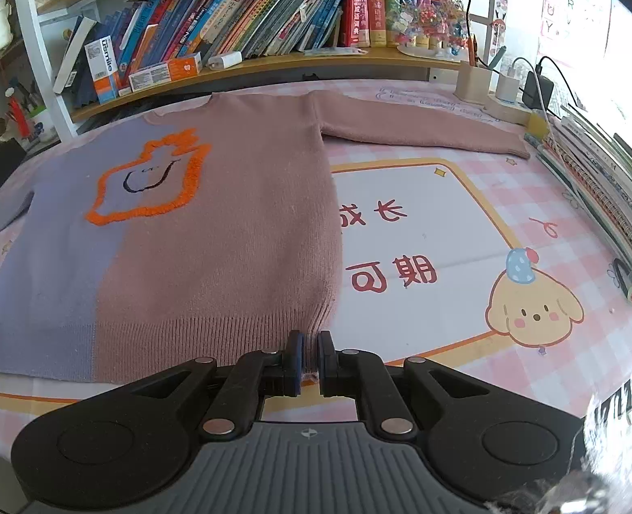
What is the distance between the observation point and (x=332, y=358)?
0.098 m

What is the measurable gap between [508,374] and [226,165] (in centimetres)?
30.1

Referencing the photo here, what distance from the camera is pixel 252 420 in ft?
0.194

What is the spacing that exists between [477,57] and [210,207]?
48.9 cm

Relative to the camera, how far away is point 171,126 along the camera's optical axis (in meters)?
0.379

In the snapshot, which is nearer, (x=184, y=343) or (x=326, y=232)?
(x=184, y=343)

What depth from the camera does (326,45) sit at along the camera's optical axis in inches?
20.91

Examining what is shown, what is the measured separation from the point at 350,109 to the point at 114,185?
314mm

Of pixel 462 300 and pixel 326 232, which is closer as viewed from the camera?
pixel 462 300

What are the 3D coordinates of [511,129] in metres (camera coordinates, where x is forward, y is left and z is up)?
(0.381, -0.314, 0.206)

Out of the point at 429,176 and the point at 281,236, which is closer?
the point at 281,236

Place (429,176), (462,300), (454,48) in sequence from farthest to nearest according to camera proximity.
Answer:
1. (454,48)
2. (429,176)
3. (462,300)

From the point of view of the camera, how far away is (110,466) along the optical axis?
0.035 metres

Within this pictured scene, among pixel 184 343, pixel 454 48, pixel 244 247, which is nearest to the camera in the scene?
pixel 184 343

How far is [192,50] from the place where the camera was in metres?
0.480

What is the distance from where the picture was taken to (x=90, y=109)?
457 millimetres

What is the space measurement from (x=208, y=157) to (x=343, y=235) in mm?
181

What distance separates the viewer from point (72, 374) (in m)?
0.149

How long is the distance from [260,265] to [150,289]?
82mm

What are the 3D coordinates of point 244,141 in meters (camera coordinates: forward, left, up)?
(0.321, 0.081, 0.132)

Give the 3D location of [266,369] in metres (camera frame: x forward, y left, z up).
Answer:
(0.091, 0.016, -0.036)

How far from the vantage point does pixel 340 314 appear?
18.5cm

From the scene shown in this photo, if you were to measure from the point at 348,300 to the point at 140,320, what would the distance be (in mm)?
138
